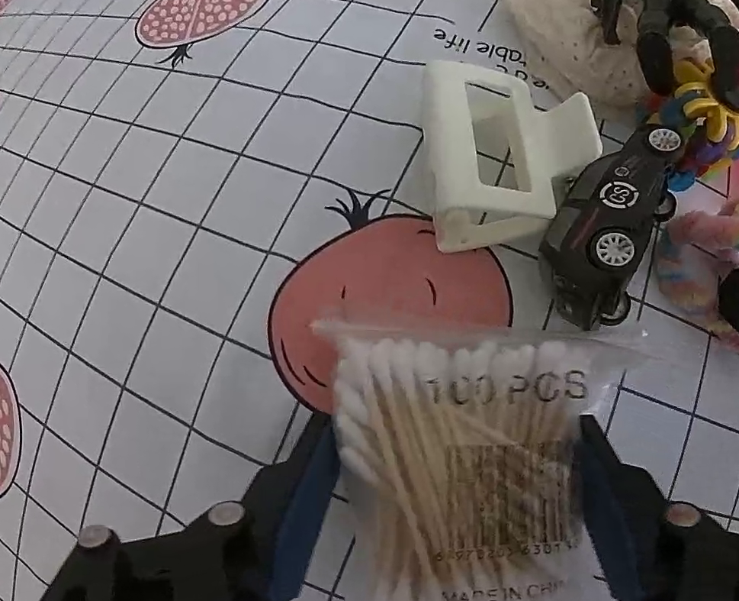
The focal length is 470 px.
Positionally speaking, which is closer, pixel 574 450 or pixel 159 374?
pixel 574 450

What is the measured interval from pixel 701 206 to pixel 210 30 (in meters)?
0.21

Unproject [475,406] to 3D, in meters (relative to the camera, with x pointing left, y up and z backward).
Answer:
(-0.023, -0.023, -0.100)

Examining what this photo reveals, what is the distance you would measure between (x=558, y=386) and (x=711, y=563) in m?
0.05

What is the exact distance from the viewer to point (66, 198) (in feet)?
0.51

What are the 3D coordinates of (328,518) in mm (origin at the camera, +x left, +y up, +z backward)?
(13, -60, -120)

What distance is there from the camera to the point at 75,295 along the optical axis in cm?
14.5

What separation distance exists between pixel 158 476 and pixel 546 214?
0.445ft

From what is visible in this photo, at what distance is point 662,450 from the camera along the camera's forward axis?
0.380 feet

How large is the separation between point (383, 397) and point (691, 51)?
141mm

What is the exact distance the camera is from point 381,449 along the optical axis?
10.1 cm

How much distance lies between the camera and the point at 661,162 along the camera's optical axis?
108 millimetres

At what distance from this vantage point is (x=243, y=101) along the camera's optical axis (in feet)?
0.52

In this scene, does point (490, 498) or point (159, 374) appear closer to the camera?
point (490, 498)

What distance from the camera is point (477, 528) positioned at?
0.09 m

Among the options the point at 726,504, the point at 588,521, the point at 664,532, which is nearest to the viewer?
the point at 664,532

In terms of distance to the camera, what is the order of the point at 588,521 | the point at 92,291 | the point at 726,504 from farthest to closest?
the point at 92,291, the point at 726,504, the point at 588,521

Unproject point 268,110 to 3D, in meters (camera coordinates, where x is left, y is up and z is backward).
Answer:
(0.039, 0.068, -0.158)

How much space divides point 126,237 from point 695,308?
0.19m

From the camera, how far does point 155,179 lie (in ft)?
0.51

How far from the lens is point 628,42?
123mm

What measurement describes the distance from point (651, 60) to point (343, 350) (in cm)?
11.8
